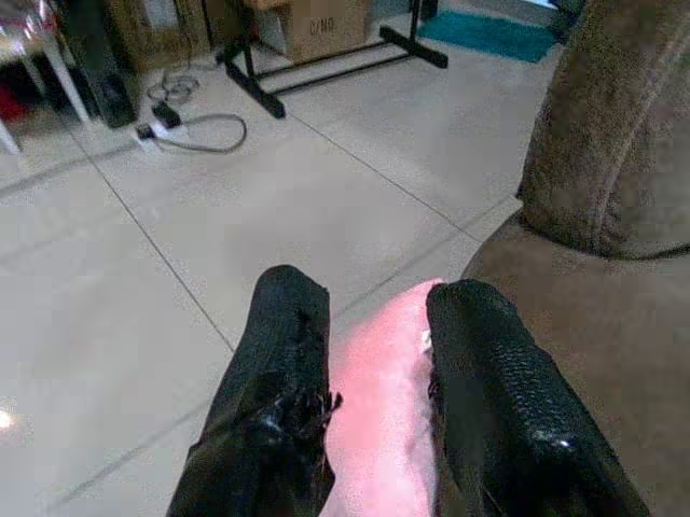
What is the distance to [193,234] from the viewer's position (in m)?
0.992

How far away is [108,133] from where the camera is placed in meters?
1.273

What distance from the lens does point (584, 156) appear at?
363 millimetres

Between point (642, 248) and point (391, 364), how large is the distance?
24.7 centimetres

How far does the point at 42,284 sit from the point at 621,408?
3.322ft

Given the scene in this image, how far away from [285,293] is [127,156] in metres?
1.283

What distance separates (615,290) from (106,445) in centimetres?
74.0

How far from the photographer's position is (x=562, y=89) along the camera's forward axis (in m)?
0.359

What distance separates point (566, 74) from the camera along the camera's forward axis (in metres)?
0.353

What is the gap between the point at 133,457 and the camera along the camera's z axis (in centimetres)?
68.1

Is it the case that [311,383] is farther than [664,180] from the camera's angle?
No

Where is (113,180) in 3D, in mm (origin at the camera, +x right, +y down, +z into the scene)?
(-597, -186, 1125)

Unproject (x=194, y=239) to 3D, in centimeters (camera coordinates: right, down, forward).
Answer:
(-33.8, -3.0, 97.9)

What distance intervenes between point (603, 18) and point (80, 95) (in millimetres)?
1371

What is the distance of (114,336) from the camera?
2.693 ft

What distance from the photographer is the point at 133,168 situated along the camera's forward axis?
1.160 metres

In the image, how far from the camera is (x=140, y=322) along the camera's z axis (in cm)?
83.9

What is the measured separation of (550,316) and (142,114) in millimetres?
1336

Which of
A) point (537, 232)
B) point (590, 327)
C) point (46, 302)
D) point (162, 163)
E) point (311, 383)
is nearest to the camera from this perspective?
point (311, 383)

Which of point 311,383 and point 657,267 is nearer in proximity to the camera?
point 311,383

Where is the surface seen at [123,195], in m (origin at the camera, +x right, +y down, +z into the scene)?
(-0.552, -0.142, 1.085)

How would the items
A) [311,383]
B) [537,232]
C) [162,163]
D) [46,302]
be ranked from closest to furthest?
1. [311,383]
2. [537,232]
3. [46,302]
4. [162,163]
